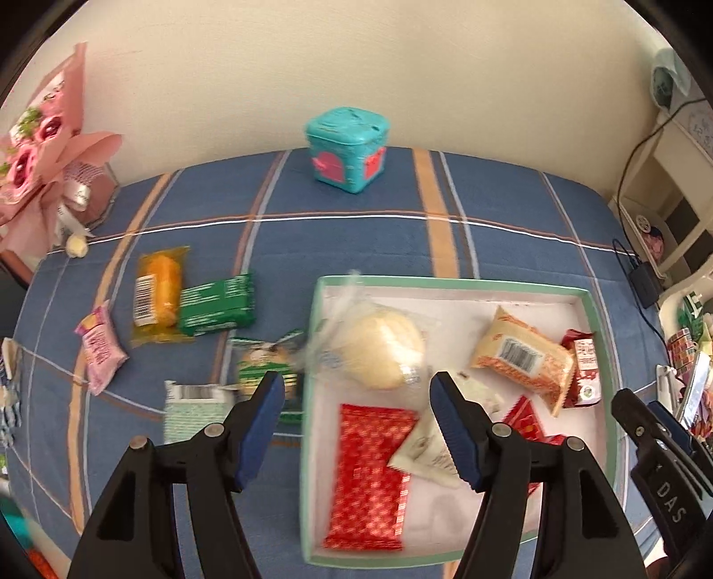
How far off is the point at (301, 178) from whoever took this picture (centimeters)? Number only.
33.1
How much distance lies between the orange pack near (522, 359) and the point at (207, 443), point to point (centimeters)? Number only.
21.4
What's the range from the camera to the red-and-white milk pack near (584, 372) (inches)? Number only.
7.4
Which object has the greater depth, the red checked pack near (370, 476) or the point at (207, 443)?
red checked pack near (370, 476)
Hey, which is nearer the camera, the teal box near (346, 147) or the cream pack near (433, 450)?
cream pack
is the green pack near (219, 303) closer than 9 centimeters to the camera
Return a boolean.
false
